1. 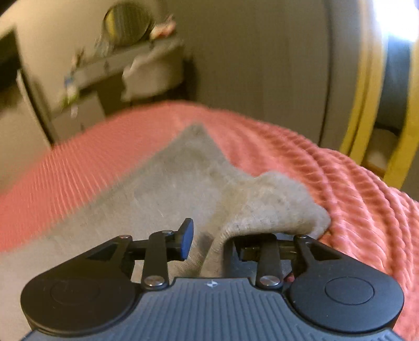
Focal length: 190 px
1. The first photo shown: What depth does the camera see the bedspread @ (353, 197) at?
Roughly 7.2 in
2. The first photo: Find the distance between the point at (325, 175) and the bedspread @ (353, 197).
Roughly 2.0 in
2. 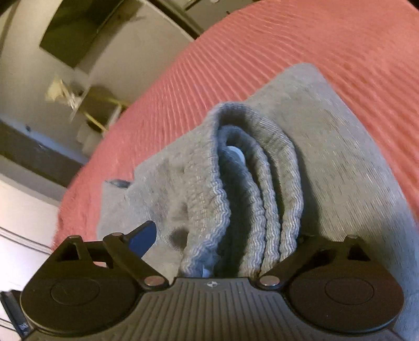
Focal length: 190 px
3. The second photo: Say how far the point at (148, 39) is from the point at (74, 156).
Roughly 77.1 in
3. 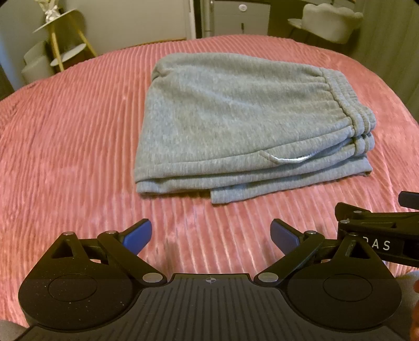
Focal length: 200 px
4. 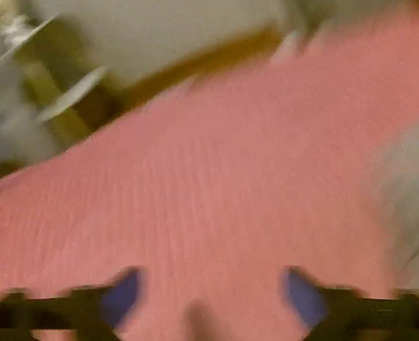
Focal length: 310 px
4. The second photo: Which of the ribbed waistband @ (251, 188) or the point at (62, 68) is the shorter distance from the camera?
The ribbed waistband @ (251, 188)
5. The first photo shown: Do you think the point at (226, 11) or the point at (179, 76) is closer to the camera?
The point at (226, 11)
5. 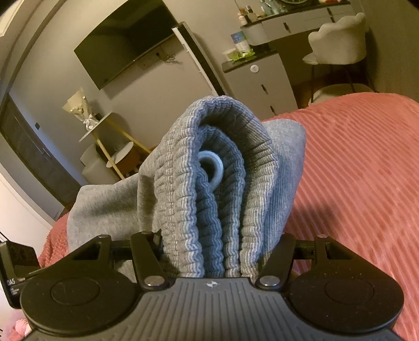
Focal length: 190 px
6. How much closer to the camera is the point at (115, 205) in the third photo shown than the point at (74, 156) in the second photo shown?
83.4 in
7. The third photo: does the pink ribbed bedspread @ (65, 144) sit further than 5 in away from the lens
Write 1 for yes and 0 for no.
1
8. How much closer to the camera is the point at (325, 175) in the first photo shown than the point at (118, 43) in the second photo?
43.9 in
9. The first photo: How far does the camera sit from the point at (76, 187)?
Roughly 10.5 in
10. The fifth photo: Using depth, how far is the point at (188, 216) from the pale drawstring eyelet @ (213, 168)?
Roughly 1.2 in
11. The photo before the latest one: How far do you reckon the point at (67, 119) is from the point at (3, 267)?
Roughly 52.8 in
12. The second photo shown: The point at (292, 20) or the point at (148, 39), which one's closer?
The point at (292, 20)
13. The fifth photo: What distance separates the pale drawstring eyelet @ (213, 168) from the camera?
Roughly 3.8 in
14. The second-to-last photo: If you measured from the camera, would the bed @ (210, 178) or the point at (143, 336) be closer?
The point at (143, 336)
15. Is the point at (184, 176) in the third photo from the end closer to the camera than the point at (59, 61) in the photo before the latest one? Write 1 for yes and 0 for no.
1
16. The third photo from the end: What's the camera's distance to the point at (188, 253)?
Roughly 7.9 in
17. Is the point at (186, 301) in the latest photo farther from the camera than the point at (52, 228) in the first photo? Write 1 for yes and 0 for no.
0
